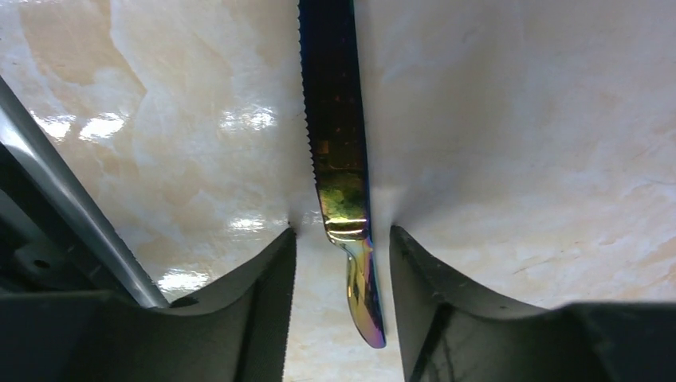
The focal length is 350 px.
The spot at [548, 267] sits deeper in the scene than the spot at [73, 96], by 5.6cm.
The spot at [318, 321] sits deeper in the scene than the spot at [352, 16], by 11.2cm.
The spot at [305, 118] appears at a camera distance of 11.2cm.
